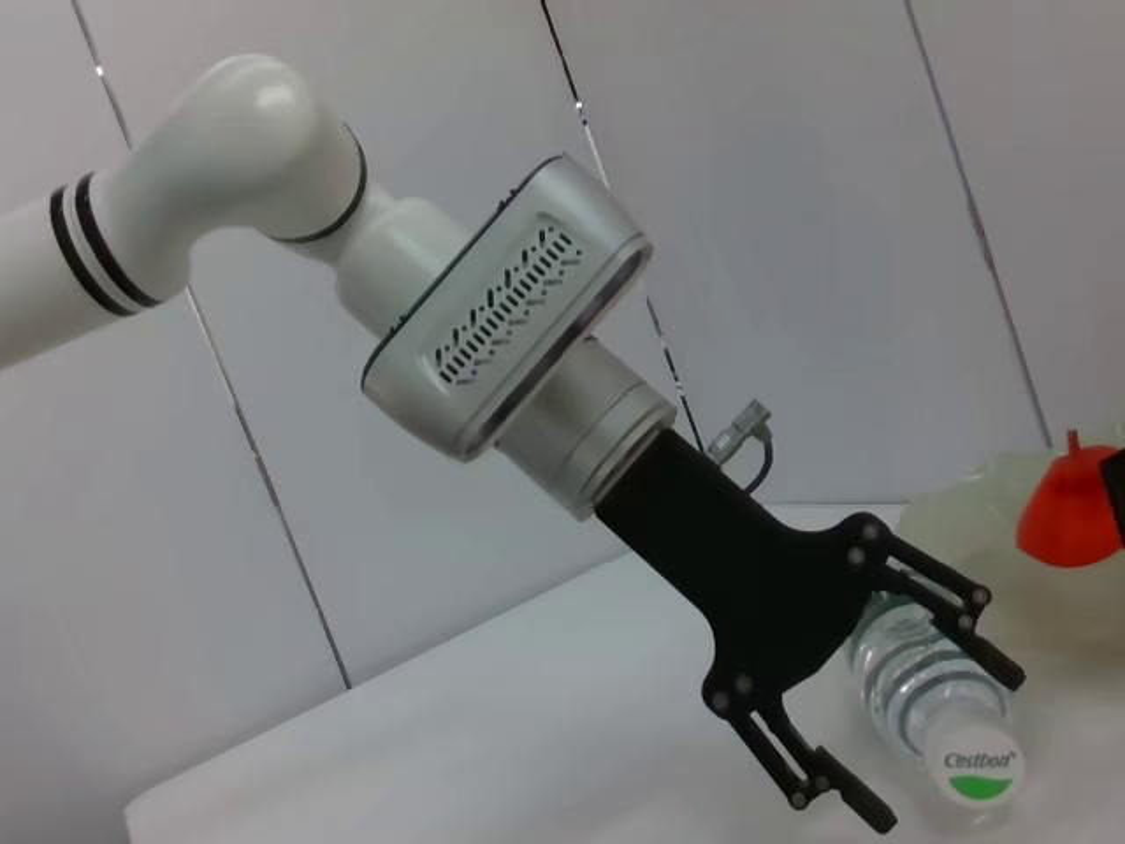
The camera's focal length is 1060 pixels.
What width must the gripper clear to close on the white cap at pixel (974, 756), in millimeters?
31 mm

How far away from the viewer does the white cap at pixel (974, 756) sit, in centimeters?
38.4 cm

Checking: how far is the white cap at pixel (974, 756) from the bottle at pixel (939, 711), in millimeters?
23 mm

